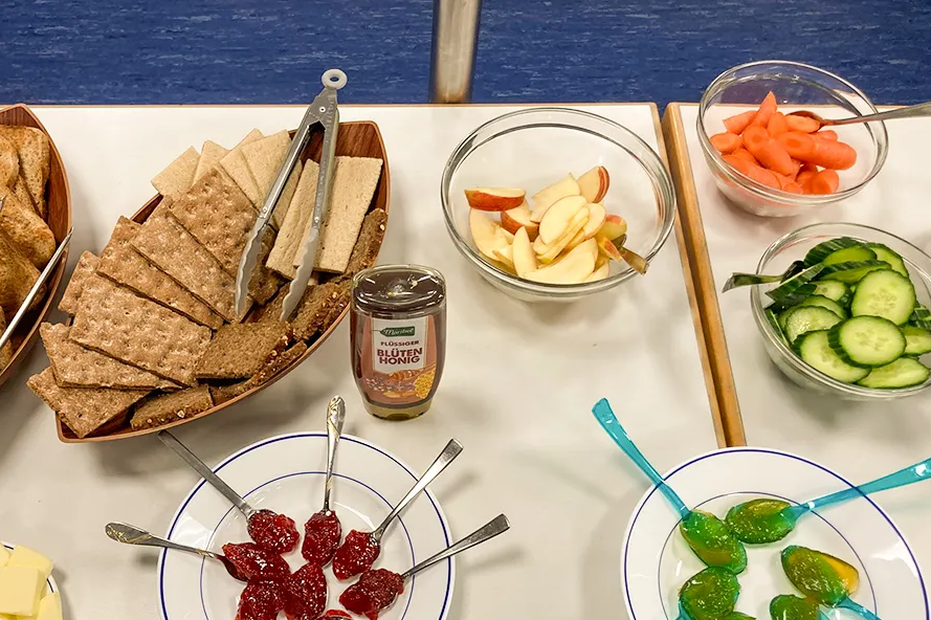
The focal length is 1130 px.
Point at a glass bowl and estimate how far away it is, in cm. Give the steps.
Pixel: (548, 162)
Edges: (444, 174), (672, 197)
Apparent span = sqrt((672 - 444)^2 + (197 - 174)^2) = 229 px
Real span: about 20.3 cm
Distance from the camera = focal length * real span / apparent span = 1130 * 20.3 / 229 = 100.2 cm
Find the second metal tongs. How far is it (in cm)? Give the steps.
Pixel: (322, 195)
Edges: (241, 310), (338, 70)
Apparent span = sqrt((338 - 241)^2 + (310 - 70)^2) = 259 px
Real span: about 21.0 cm
Distance from the camera = focal length * real span / apparent span = 1130 * 21.0 / 259 = 91.6 cm
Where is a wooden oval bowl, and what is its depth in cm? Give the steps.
Pixel: (345, 147)
Edges: (94, 441), (382, 137)
Apparent span = sqrt((382 - 94)^2 + (441 - 137)^2) = 419 px
Real span: about 35.5 cm
Distance from the camera = focal length * real span / apparent span = 1130 * 35.5 / 419 = 95.7 cm
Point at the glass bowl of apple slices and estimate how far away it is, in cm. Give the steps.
Pixel: (555, 204)
Edges: (442, 193), (672, 214)
Apparent span = sqrt((672 - 442)^2 + (214 - 193)^2) = 231 px
Real span: about 19.7 cm
Distance from the camera = focal length * real span / apparent span = 1130 * 19.7 / 231 = 96.4 cm
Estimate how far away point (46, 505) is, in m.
0.88
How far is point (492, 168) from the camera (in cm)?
100.4
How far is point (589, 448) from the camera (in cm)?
89.6
